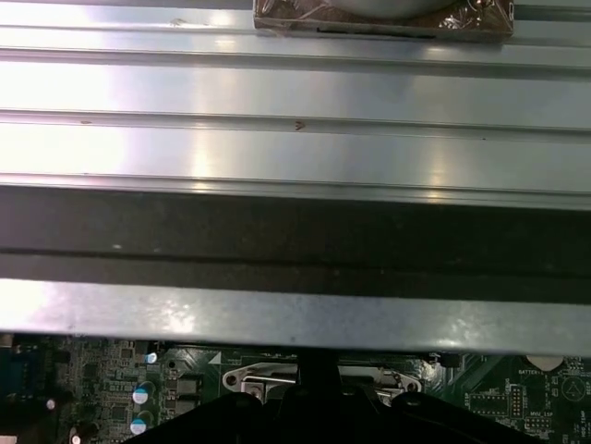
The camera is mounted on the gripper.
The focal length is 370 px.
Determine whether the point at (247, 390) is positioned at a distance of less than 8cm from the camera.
nope
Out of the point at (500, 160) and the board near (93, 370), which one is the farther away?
point at (500, 160)
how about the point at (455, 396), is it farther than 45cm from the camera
nope
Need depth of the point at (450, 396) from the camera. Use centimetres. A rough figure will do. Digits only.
19
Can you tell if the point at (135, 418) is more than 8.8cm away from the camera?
yep
